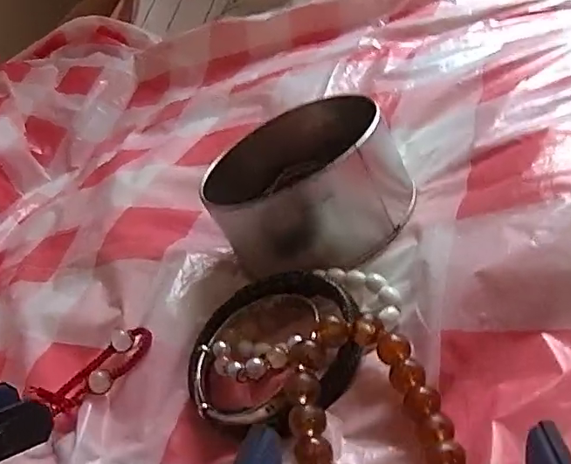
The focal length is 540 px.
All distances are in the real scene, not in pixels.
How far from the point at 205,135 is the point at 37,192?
0.852ft

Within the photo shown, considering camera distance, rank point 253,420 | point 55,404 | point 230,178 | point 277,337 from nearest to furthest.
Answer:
point 253,420 → point 277,337 → point 55,404 → point 230,178

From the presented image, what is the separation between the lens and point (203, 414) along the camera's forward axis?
0.193 meters

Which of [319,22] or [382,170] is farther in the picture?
[319,22]

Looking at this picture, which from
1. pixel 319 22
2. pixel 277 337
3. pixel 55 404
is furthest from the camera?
pixel 319 22

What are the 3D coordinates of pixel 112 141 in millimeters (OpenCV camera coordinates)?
(-206, -109, 607)

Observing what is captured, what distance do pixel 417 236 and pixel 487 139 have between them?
7.1 centimetres

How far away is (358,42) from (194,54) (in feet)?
0.842

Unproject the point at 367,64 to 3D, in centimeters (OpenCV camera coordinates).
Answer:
(5.9, -13.2, 40.4)

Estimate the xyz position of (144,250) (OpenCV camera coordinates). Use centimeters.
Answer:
(-8.3, 0.9, 30.7)

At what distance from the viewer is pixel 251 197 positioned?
306 millimetres

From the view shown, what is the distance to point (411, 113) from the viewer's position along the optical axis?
1.056 ft

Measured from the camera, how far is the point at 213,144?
1.349 feet

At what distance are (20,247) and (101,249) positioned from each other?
0.495ft

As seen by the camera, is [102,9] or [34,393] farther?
[102,9]

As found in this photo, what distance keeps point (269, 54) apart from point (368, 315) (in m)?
0.462

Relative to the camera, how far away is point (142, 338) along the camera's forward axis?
0.251m

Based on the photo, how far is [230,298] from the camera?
0.242 meters

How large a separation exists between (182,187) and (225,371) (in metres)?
0.180

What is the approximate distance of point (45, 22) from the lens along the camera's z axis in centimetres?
114.3

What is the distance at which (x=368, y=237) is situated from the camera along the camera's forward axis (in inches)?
9.48

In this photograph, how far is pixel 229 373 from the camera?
20.9 centimetres

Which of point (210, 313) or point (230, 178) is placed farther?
point (230, 178)
